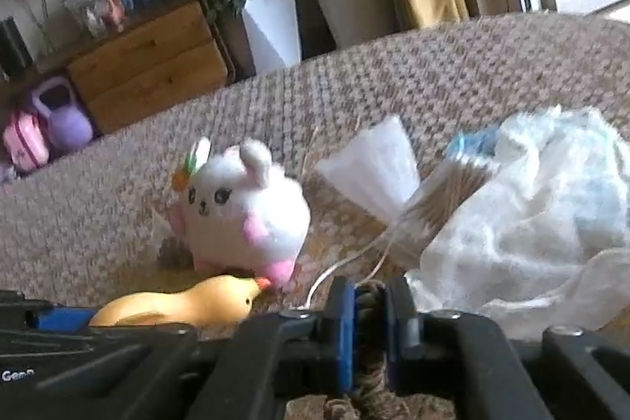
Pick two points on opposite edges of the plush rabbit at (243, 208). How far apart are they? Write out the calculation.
Actual span: about 9.9 cm
Edges: (180, 196), (309, 222)
Apparent span = sqrt((309 - 180)^2 + (222 - 196)^2) = 132 px
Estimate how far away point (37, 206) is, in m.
0.678
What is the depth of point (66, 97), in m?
1.732
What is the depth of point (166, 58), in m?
1.767
